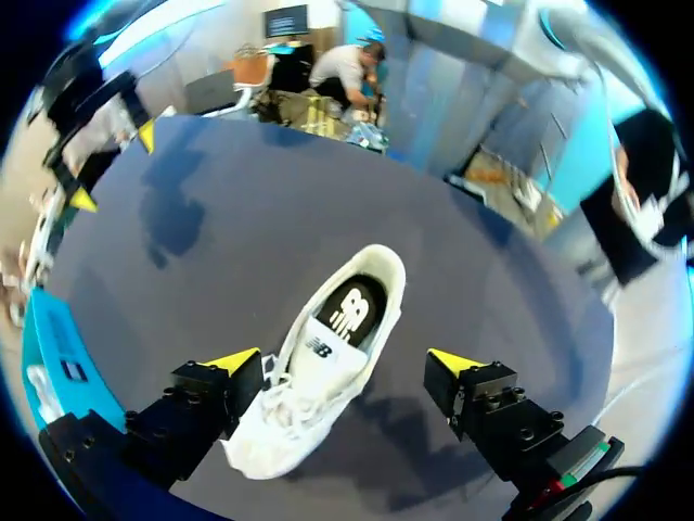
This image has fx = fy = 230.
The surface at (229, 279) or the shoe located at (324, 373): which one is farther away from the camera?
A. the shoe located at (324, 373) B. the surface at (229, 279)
B.
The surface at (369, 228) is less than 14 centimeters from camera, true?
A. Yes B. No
B.
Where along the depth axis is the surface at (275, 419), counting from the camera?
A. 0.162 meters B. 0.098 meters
A.
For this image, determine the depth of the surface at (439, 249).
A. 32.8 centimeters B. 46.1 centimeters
A.
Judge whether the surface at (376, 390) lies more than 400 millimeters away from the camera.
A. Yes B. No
B.
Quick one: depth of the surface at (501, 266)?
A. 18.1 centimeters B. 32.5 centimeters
B.
